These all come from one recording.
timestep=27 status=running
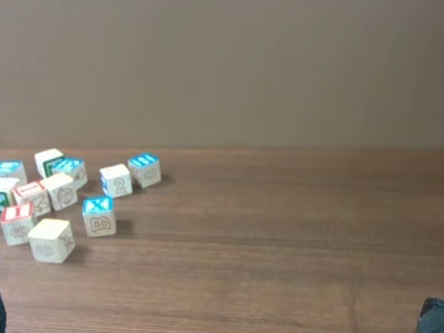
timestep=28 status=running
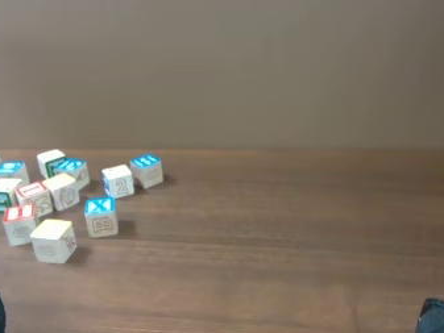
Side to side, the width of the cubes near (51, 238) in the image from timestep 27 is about 41 mm.
